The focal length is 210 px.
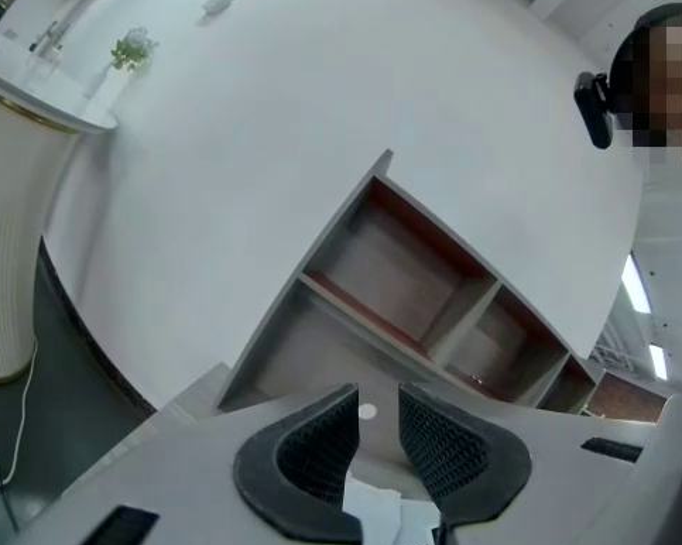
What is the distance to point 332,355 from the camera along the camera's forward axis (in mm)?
491

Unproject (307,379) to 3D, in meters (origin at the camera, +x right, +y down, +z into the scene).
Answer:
(-0.089, 0.263, 0.499)

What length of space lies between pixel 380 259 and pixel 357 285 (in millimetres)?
80

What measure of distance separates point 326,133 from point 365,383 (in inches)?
24.66

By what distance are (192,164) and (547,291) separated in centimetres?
106.6

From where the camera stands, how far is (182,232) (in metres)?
0.515

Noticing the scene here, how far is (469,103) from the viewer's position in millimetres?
453

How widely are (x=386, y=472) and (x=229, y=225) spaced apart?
0.763 meters

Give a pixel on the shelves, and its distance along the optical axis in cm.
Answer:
[404,273], 47.4 cm

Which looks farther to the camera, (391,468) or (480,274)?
(391,468)

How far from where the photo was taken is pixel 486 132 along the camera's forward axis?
1.482 ft

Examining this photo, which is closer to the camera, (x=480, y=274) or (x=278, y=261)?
(x=480, y=274)

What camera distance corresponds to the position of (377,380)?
0.487 metres

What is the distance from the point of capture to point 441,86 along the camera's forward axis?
1.501 feet

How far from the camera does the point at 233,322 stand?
1.673 feet

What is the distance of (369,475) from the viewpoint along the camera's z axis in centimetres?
40.8

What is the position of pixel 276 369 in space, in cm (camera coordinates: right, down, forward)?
(-16.7, 23.9, 50.3)
